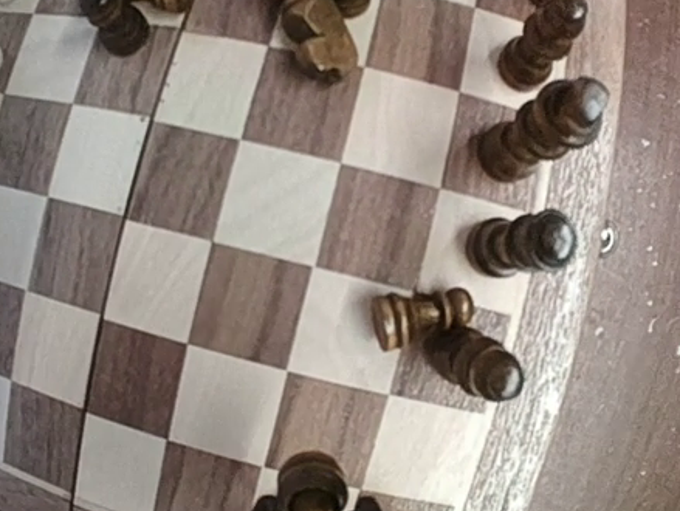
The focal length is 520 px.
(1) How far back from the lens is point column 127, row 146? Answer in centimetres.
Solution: 15 cm.
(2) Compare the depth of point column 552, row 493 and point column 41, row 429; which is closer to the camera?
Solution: Point column 41, row 429.
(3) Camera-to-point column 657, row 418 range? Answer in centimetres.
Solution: 17 cm.
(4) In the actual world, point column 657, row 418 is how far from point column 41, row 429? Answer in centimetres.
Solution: 22 cm.
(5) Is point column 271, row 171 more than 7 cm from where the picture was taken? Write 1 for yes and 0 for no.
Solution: 1
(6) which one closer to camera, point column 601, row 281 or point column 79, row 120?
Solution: Point column 79, row 120.
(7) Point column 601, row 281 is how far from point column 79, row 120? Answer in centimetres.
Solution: 19 cm.
